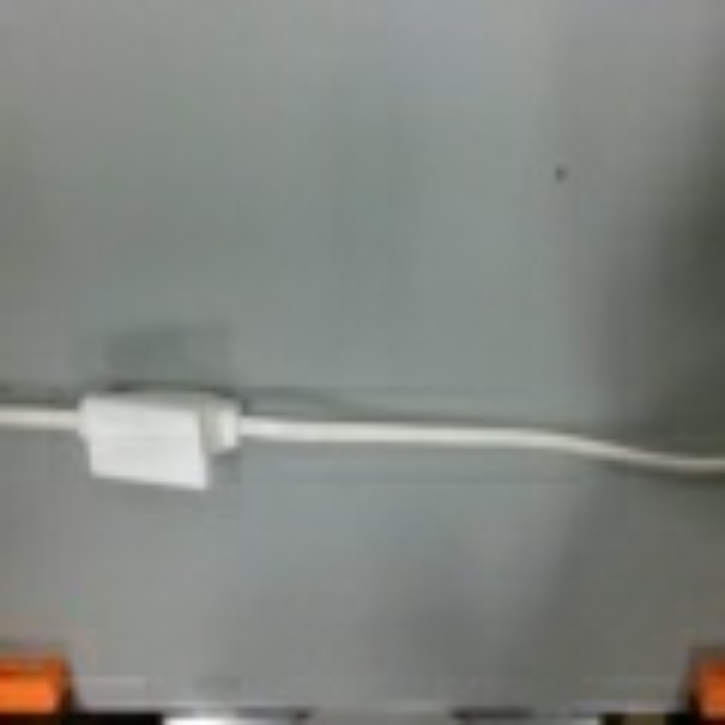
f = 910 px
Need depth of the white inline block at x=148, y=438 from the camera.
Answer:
31.9cm
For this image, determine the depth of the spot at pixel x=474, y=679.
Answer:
38.9cm
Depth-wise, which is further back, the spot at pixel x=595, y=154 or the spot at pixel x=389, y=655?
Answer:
The spot at pixel x=389, y=655
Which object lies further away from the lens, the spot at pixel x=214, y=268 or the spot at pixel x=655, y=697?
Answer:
The spot at pixel x=655, y=697
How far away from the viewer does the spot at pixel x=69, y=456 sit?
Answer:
35.2cm
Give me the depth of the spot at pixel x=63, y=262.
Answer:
32.6cm
